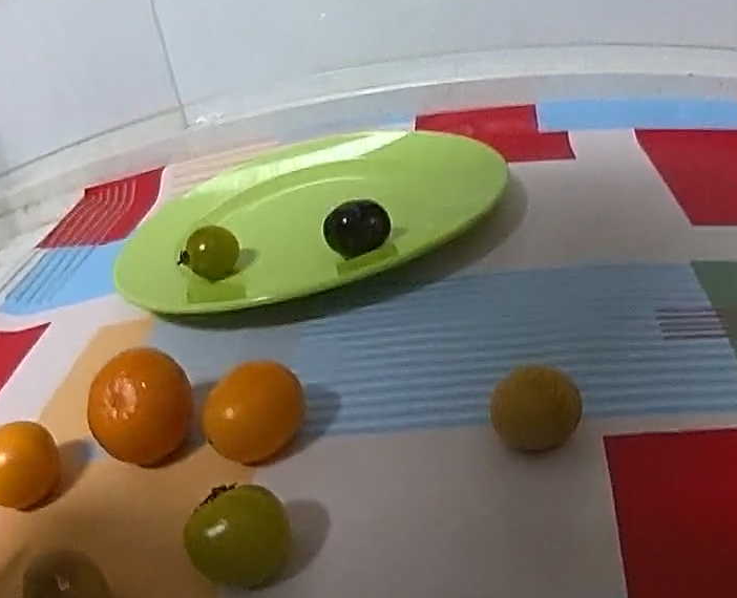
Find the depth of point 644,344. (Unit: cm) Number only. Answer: 21.9
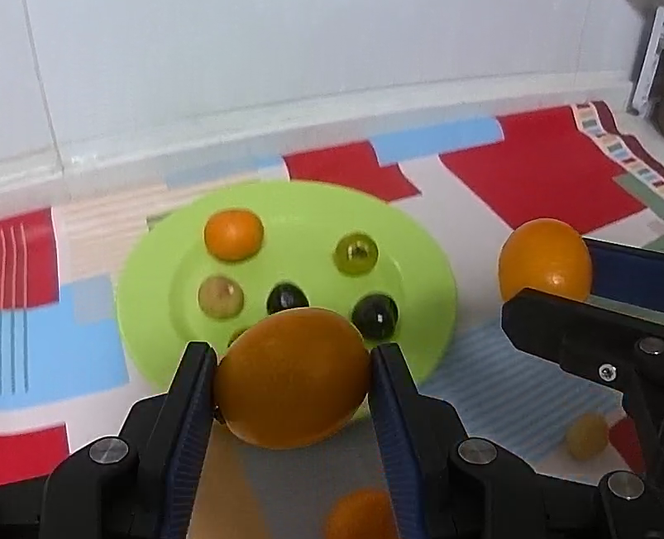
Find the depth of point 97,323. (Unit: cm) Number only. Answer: 31.0
